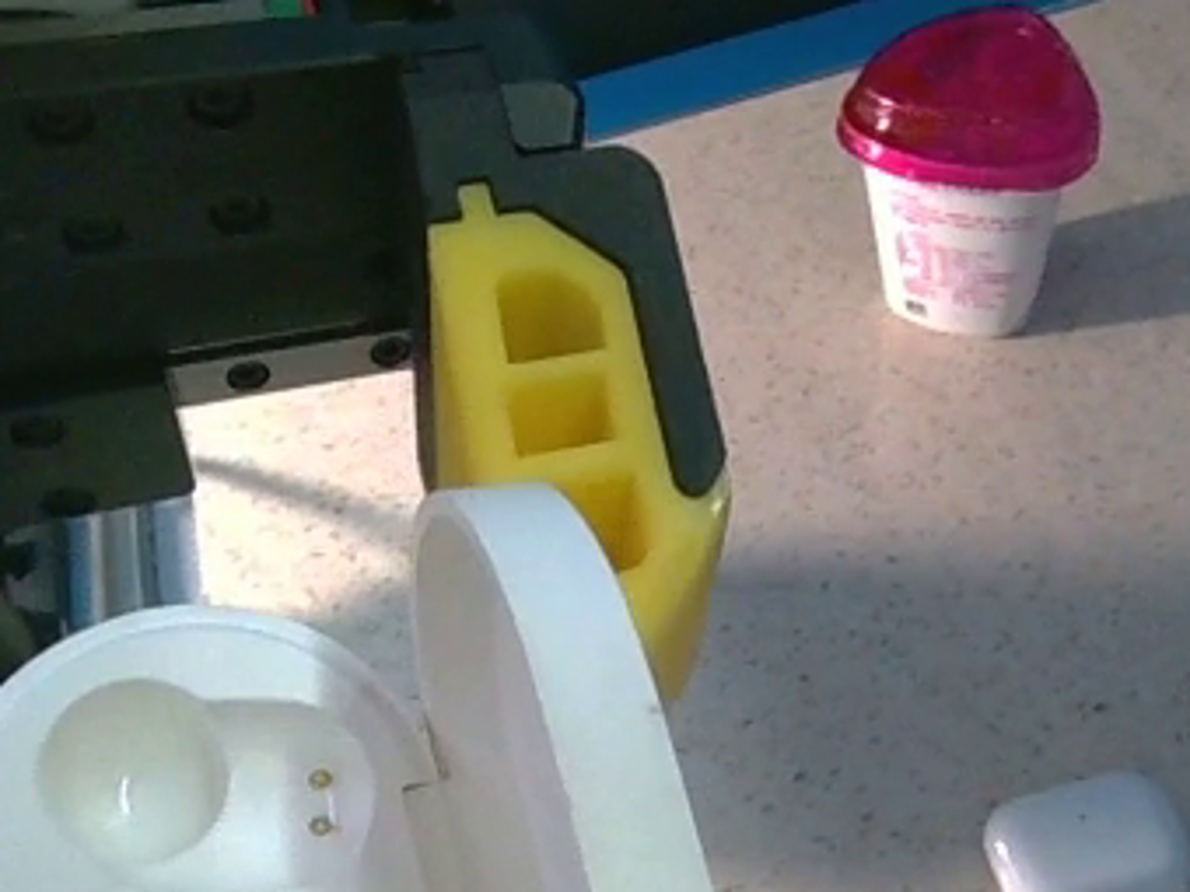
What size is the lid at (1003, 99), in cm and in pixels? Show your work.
Actual span: about 9.3 cm
Edges: (845, 99), (1093, 99)
Span in pixels = 1093 - 845 = 248 px
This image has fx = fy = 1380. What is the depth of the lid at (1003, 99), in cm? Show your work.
Depth = focal length * actual span / span in pixels = 1380 * 9.3 / 248 = 51.8 cm
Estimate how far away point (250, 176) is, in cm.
15.6
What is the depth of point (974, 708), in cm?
47.2
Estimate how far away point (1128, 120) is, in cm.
66.8
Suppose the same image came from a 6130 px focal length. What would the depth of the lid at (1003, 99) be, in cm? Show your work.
Depth = focal length * actual span / span in pixels = 6130 * 9.3 / 248 = 229.9 cm
